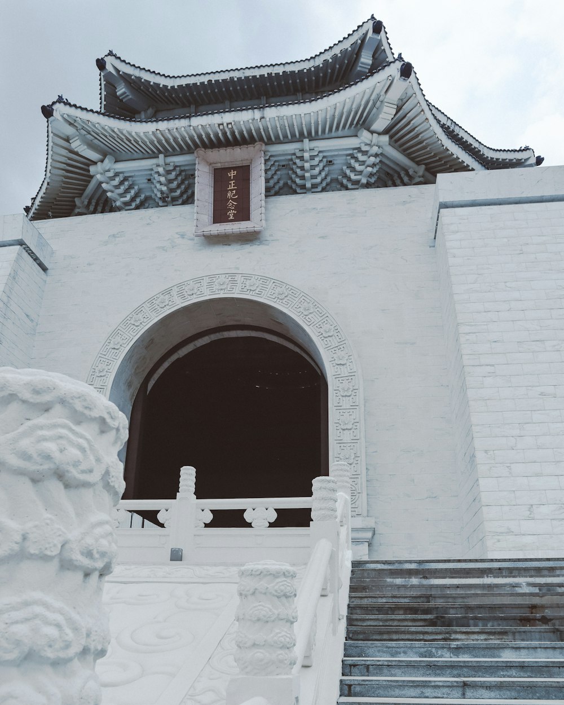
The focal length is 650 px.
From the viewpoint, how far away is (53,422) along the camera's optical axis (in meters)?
1.10

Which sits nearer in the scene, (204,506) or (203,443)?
(204,506)

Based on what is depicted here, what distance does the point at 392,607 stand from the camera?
3.80 metres

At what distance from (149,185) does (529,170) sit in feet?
15.9

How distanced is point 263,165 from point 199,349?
2967 millimetres

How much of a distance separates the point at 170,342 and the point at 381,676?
6030 millimetres

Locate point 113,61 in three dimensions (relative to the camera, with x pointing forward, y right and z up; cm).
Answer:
(941, -244, 422)

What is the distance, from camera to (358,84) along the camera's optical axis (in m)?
7.41

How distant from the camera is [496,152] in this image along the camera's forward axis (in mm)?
10516

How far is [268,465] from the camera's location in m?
14.1

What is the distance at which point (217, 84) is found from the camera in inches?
369

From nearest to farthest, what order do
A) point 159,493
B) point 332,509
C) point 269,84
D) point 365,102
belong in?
1. point 332,509
2. point 365,102
3. point 269,84
4. point 159,493

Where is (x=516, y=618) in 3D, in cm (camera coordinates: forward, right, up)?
(360, 130, -148)

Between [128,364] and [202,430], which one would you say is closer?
[128,364]

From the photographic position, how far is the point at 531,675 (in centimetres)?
302

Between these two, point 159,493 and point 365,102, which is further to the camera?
point 159,493

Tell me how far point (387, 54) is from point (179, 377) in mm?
5674

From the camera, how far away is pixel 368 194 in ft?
27.4

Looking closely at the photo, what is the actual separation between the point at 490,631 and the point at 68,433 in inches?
122

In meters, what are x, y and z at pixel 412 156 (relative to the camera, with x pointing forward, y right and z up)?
(8.52, 1.71, 2.58)

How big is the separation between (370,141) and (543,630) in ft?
20.0

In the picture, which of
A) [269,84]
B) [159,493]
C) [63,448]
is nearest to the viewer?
[63,448]

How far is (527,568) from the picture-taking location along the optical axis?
4.33 metres
